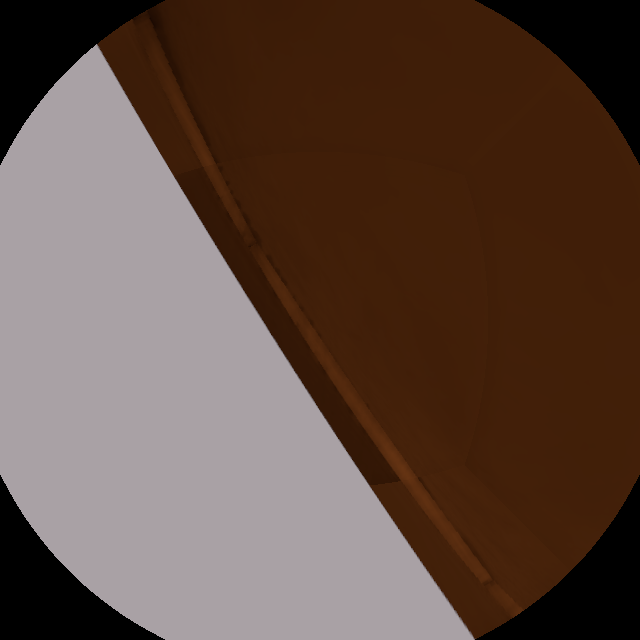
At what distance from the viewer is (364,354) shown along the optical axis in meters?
0.596

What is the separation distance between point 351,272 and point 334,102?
24.7 cm

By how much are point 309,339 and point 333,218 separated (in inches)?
65.94

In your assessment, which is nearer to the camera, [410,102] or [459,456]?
[410,102]

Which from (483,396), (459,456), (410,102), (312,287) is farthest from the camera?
(312,287)

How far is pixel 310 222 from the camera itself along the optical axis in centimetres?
35.9

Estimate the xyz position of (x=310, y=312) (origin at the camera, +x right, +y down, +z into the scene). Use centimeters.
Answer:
(-5.9, -4.7, 133.7)

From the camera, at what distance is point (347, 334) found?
0.658 meters

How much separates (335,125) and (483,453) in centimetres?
43.4

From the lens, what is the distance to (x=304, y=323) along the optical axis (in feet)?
6.499

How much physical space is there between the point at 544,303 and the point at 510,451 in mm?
197

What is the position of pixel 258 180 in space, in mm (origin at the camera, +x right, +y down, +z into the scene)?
(-174, -395, 499)

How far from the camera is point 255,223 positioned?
127.0 cm

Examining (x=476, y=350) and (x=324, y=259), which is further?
(x=324, y=259)

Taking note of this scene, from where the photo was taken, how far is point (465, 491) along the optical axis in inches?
13.42

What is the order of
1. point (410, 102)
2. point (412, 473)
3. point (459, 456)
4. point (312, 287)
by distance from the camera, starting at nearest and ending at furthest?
1. point (410, 102)
2. point (459, 456)
3. point (312, 287)
4. point (412, 473)

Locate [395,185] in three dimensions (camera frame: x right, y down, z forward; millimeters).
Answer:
(58, -103, 134)

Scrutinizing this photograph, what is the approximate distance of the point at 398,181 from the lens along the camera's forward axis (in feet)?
0.422

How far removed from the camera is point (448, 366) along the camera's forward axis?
211mm

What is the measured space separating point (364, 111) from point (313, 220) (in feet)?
0.802

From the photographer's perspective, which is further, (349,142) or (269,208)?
(269,208)

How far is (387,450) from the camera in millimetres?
1428

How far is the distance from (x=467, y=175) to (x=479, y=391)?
198 millimetres
